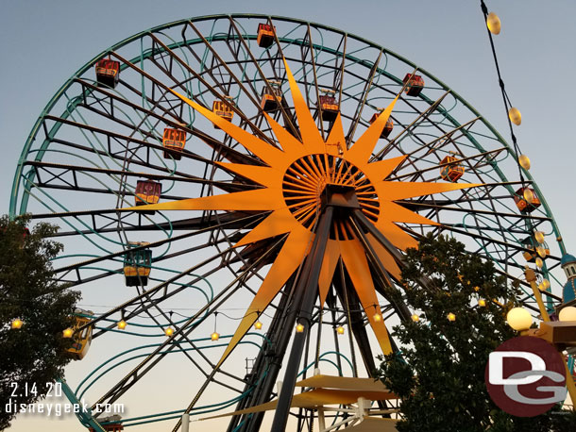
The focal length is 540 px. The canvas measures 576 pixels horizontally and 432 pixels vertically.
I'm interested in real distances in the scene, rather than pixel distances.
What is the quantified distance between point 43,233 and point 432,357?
7.58 metres

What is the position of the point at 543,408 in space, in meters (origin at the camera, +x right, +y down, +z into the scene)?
(2.14, 1.62, 4.49)

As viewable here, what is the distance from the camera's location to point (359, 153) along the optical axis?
1555cm

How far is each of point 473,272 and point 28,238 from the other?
8.16 m

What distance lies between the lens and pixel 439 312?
8688 mm

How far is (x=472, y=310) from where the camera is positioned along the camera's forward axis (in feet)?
28.3

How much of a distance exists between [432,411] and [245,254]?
314 inches

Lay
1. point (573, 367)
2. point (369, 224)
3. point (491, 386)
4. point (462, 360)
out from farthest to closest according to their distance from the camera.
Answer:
1. point (573, 367)
2. point (369, 224)
3. point (462, 360)
4. point (491, 386)

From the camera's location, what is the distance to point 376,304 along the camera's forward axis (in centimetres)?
1366

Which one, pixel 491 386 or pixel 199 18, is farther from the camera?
pixel 199 18

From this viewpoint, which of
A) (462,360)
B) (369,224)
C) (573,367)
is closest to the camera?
(462,360)

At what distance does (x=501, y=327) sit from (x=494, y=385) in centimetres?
360

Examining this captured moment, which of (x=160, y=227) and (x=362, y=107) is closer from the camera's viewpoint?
(x=160, y=227)

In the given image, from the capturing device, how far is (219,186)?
14711 mm

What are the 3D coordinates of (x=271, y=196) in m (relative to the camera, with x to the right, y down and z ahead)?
(-0.43, -0.51, 13.97)

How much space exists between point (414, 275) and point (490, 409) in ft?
8.71

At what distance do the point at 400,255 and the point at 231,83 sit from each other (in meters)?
8.53

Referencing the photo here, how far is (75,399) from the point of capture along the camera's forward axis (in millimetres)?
10906

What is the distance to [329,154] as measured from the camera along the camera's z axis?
15164mm

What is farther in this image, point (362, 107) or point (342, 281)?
point (362, 107)

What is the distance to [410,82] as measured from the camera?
67.1 ft

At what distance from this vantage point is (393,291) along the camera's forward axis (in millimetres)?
9664

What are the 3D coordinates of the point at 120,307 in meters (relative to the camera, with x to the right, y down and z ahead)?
(-3.81, 2.09, 12.18)
